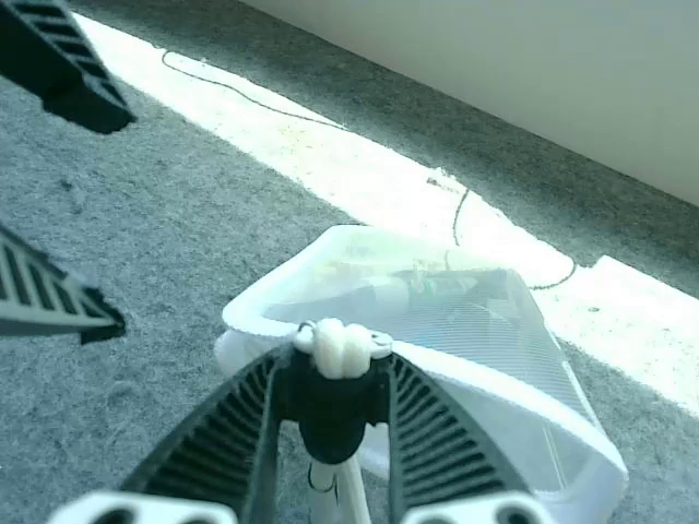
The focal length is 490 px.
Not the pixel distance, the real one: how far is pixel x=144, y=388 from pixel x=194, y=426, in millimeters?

189 millimeters

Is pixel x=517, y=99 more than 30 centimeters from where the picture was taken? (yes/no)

Yes

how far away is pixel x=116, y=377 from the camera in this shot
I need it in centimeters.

25.4 centimeters

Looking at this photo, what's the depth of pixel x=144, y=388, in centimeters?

25.2 centimeters

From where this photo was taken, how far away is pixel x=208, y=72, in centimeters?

45.6 centimeters

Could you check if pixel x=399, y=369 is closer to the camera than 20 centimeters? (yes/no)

Yes

